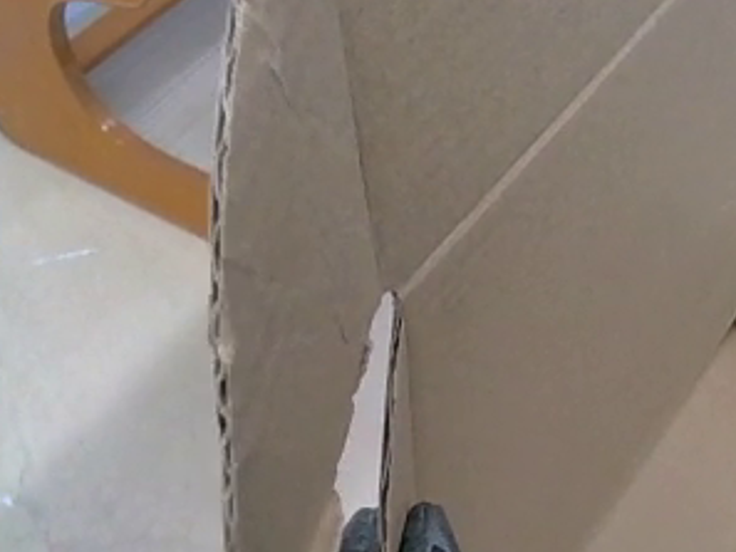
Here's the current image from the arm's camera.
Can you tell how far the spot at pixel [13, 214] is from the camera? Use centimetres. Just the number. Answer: 53.4
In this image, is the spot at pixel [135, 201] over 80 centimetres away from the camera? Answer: no
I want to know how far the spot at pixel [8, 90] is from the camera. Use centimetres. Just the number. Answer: 52.8
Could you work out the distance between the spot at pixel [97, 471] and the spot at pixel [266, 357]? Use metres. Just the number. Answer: 0.352
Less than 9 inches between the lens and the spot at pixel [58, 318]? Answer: no
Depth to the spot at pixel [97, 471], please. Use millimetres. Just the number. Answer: 433
